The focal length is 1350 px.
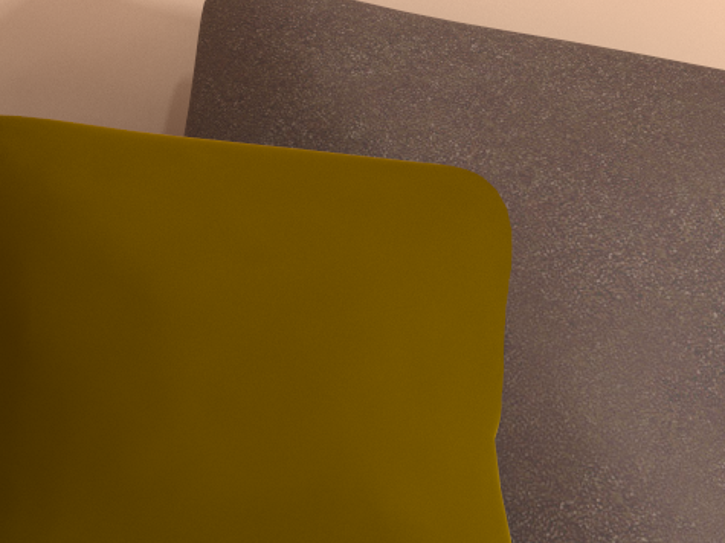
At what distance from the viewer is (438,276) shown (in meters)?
1.26

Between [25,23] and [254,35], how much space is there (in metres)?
0.44

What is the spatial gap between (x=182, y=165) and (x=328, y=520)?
349mm

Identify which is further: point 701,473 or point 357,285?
point 701,473

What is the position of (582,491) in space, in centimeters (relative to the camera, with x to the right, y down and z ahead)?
(20, 20, 129)

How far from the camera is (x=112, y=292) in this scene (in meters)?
1.17

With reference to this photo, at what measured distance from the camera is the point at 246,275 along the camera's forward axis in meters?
1.19

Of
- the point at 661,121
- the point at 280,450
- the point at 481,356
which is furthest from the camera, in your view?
the point at 661,121

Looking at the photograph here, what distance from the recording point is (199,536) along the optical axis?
1154 mm

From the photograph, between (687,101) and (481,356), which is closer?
(481,356)

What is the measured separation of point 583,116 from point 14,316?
606 millimetres

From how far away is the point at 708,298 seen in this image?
4.42 feet

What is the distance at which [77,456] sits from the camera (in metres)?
1.16

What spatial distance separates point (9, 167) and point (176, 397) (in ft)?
0.88

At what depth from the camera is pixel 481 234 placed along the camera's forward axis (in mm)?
1307

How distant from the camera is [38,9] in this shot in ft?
5.80

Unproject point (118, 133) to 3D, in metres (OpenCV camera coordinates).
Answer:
(-0.23, -0.13, 1.26)

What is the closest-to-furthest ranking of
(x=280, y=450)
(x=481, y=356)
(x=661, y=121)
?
(x=280, y=450), (x=481, y=356), (x=661, y=121)

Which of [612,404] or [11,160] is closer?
[11,160]

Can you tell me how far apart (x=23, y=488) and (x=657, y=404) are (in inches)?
23.3

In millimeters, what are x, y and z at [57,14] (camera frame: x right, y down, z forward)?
(-407, -344, 1772)

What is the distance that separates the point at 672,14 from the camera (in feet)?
5.75

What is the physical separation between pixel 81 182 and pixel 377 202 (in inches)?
11.0
